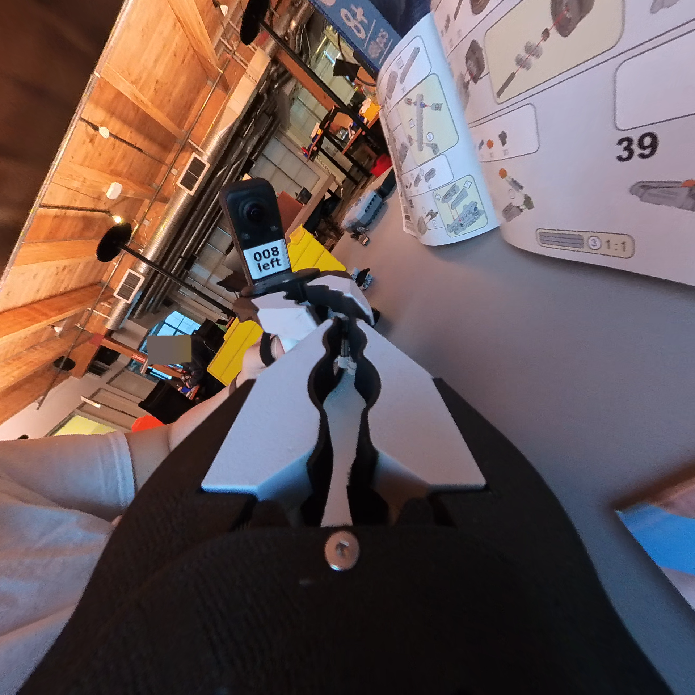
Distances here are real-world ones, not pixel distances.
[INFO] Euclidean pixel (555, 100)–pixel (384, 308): 0.20m.
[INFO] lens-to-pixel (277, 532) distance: 0.05m.
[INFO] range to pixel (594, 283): 0.13m.
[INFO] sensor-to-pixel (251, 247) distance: 0.26m.
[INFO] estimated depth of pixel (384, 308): 0.29m.
